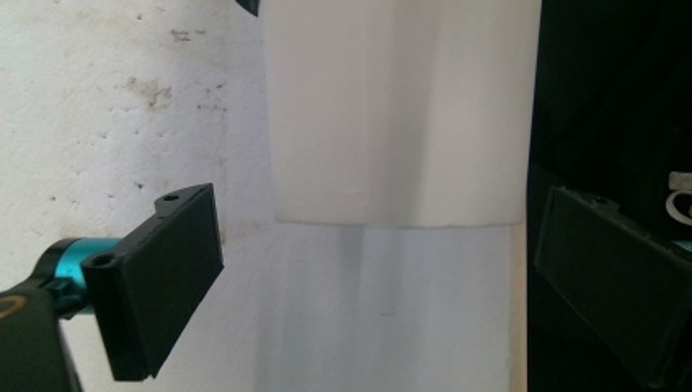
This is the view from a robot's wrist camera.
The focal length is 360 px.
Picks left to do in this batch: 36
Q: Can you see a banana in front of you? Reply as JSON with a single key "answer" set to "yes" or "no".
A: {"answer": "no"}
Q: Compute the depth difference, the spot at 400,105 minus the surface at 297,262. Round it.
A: about -9 cm
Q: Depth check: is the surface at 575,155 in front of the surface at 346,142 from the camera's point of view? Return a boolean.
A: false
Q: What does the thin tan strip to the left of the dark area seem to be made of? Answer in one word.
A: Wood
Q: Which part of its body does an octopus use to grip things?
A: An octopus grips things with the suckers on its arms.
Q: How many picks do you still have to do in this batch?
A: 36 picks
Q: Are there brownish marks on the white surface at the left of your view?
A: Yes, there are.
